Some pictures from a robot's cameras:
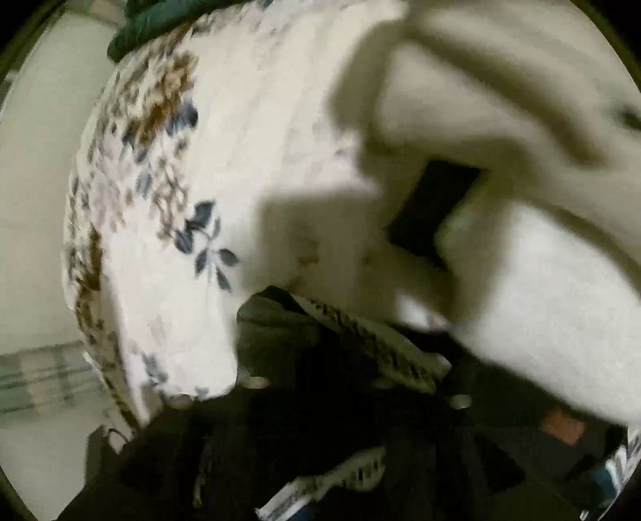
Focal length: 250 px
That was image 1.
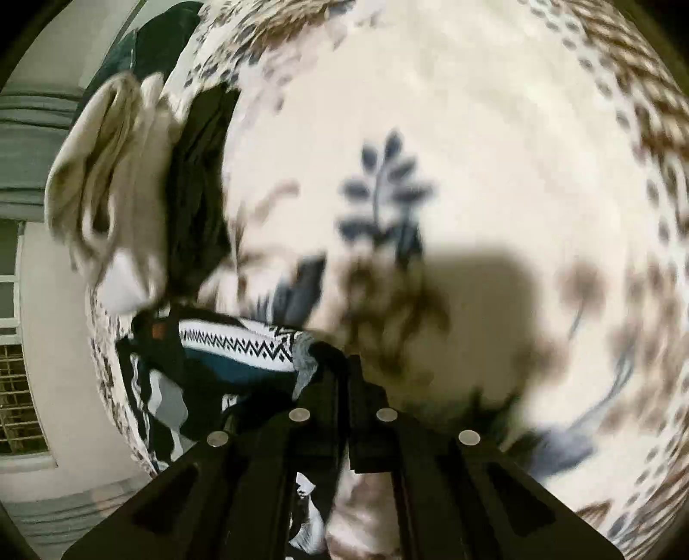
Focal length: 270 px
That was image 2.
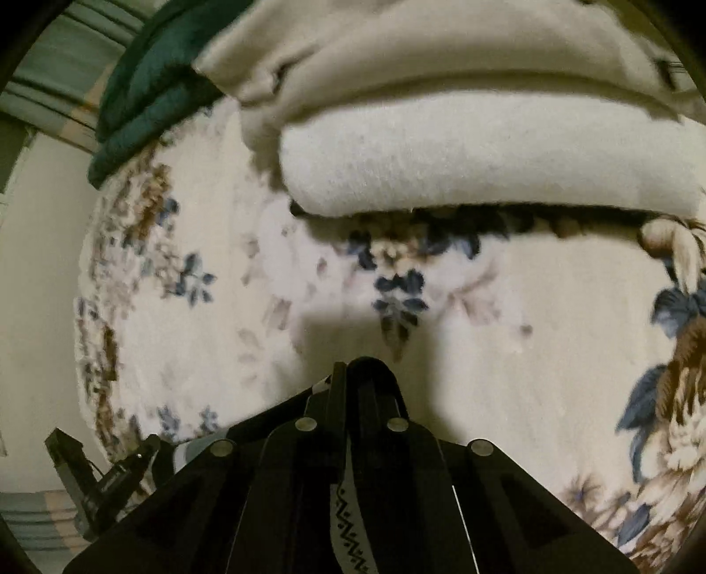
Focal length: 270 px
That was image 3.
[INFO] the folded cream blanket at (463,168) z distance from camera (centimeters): 11
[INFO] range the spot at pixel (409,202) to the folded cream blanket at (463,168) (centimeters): 4
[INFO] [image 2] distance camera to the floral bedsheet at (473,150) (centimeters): 11
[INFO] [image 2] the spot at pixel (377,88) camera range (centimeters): 13
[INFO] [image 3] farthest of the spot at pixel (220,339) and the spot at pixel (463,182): spot at pixel (220,339)
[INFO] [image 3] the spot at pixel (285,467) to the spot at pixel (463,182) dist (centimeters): 14
